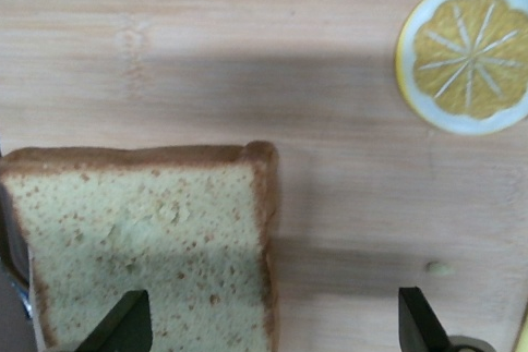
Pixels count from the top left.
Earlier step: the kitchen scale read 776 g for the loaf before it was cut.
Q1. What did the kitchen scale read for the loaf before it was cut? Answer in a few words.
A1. 776 g

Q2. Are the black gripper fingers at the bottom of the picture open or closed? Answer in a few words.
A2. They are open.

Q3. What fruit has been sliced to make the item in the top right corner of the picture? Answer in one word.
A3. Lemon

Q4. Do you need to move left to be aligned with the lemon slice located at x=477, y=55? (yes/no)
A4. No.

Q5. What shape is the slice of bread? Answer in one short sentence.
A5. The slice of bread is roughly square.

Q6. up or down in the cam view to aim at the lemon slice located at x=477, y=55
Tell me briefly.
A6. Direction: up.

